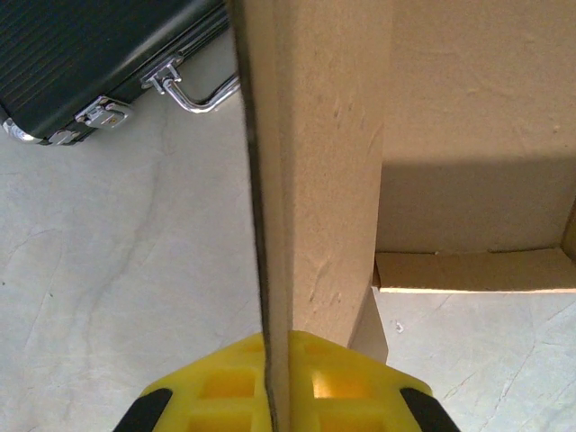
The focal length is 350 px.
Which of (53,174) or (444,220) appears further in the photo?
(53,174)

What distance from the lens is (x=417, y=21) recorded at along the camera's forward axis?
0.705ft

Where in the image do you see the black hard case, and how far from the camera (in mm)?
(82, 54), 209 mm

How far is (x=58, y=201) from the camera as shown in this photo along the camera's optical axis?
294 millimetres

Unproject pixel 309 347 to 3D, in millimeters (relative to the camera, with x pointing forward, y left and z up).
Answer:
(80, -6, -30)

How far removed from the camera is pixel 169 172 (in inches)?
11.08

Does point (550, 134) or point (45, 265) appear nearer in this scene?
point (550, 134)

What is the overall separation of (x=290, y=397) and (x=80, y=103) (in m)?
0.23

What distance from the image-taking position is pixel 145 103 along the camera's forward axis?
274 millimetres

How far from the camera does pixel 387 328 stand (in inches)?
11.27

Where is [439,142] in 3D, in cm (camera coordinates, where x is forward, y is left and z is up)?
(23.9, -10.6, 5.1)

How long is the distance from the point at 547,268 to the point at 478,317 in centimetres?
6.2

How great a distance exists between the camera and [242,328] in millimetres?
297

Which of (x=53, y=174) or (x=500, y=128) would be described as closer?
(x=500, y=128)

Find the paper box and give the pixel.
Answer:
(315, 180)

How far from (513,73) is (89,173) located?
317 mm

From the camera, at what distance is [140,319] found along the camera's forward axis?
0.998 feet

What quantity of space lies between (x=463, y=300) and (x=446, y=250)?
46mm

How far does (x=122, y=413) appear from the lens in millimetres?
321
